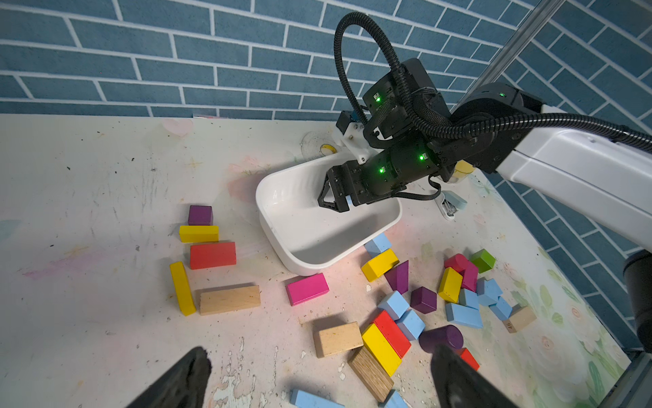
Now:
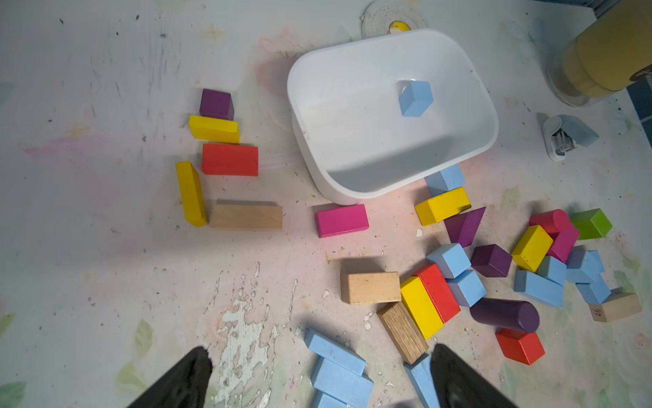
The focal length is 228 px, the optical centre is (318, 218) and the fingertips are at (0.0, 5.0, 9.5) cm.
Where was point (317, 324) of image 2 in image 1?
[300, 383]
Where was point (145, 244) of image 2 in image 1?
[138, 340]
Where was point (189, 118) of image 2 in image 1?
[179, 228]
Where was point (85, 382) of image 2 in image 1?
out of view
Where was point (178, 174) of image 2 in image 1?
[172, 273]
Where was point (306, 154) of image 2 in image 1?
[273, 242]
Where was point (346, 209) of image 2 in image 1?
[309, 278]
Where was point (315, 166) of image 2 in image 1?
[281, 250]
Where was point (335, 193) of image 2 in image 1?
[299, 267]
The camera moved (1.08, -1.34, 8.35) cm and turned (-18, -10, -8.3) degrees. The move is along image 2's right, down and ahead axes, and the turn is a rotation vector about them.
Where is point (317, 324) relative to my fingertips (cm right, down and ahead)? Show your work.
In image 1: (300, 383)
Lens distortion: small, but non-square pixels can throw off triangulation
Depth by eye ≈ 25.3 cm
Right of the camera ≈ -0.1 cm
Down from the camera ≈ 10.9 cm
Offset = (right, down, depth) - fingertips = (-0.1, 10.9, 25.3) - (0.0, 5.0, 9.5) = (-0.1, 5.9, 15.8) cm
Is that point where the fingertips would close? no
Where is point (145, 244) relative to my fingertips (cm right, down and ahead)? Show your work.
In image 1: (138, 340)
Lens distortion: small
Without the rotation = (138, 340) rotated by (18, 10, 8.3) degrees = (199, 232)
Disparity in x = 199 - 145 = 54 px
Pixels from centre = 199 - 318 = -119 px
Depth = (focal length * move right - pixels from centre * move ahead) / disparity = (228 * 1.08 - (-119) * 8.35) / 54 = (246.24 - (-993.65)) / 54 = 1239.89 / 54 = 23.0 cm
Right of the camera = (x - centre x) * depth / focal length = (145 - 318) * 23.0 / 228 = -17.5 cm
Down from the camera = (y - centre y) * depth / focal length = (244 - 218) * 23.0 / 228 = 2.6 cm
Offset = (right, down, depth) - fingertips = (-17.5, 2.6, 23.0) - (0.0, 5.0, 9.5) = (-17.5, -2.4, 13.5) cm
Is that point where the fingertips would close? no
